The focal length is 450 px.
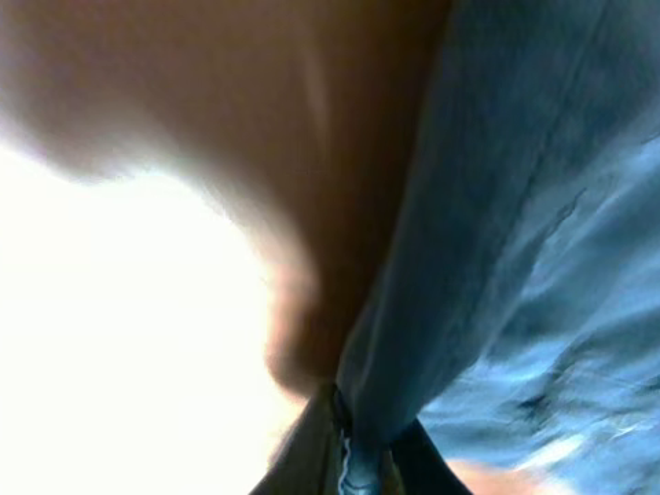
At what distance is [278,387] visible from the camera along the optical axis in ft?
0.480

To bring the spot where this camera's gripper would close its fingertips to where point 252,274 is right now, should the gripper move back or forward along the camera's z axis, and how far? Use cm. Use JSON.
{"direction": "forward", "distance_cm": 2.4}

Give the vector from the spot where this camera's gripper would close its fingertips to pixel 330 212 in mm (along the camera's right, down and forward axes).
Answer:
(-5, -43, 18)

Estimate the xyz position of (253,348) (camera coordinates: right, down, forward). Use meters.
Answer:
(-0.022, 0.030, 0.133)

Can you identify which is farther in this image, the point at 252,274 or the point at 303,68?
the point at 252,274

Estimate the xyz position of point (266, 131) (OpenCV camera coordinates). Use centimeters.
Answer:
(-1.4, -2.6, 9.9)

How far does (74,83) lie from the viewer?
84 millimetres

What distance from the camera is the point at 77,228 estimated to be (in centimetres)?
9.8

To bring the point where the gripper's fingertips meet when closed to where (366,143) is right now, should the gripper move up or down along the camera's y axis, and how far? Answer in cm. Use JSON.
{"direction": "up", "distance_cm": 5.8}

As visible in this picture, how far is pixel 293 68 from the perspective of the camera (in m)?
0.094

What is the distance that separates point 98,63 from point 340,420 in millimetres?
78

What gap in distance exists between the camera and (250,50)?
9.0cm

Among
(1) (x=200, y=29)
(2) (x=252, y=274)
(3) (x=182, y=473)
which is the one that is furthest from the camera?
(3) (x=182, y=473)

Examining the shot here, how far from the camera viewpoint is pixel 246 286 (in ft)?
0.394

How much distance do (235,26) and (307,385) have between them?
10.9cm

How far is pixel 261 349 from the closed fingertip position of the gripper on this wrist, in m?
0.047

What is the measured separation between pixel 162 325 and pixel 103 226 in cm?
3.2

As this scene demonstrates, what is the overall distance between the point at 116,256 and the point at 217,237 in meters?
0.023

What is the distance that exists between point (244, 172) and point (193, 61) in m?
0.025

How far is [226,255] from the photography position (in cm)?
11.3

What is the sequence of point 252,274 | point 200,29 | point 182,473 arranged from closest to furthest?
point 200,29 < point 252,274 < point 182,473

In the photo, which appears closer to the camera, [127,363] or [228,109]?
[228,109]

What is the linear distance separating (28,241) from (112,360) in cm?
3.9

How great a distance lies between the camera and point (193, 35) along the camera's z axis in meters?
0.086

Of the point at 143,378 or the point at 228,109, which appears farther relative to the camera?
the point at 143,378

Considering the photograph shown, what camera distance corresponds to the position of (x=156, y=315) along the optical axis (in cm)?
11.6

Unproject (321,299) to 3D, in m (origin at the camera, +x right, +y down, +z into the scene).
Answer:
(-0.002, 0.015, 0.129)
